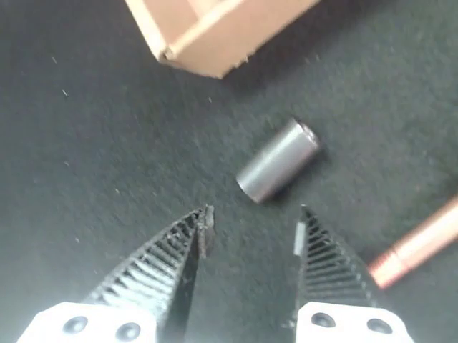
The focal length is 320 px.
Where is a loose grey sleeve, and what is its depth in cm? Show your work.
Location: (278, 170)
Edge pixels: (263, 147), (294, 177)
Apparent size = √((294 - 263)² + (177 - 147)²) = 43 px
Physical size ≈ 2.0 cm
Distance = focal length × physical size / apparent size = 320 × 2.0 / 43 = 14.9 cm
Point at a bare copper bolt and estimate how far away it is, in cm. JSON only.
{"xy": [416, 246], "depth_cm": 12.5}
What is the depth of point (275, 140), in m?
0.142
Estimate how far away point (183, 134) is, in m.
0.187
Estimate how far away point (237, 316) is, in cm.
18.0
